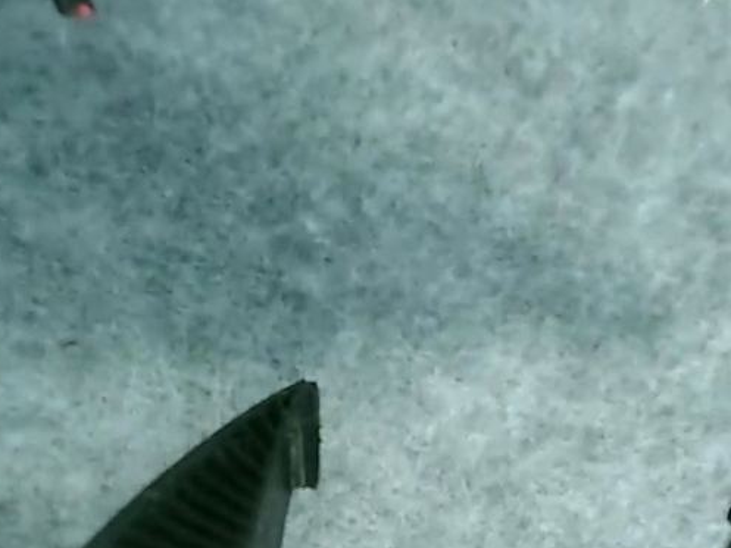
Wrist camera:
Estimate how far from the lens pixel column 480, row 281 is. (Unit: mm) Roughly 126 millimetres
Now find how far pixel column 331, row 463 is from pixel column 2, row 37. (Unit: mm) Roughly 99 millimetres
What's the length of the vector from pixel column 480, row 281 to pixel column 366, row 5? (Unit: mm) Roughly 54 millimetres
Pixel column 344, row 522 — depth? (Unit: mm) Roughly 138 millimetres
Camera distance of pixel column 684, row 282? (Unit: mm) Roughly 128 millimetres
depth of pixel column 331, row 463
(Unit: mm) Roughly 135 millimetres
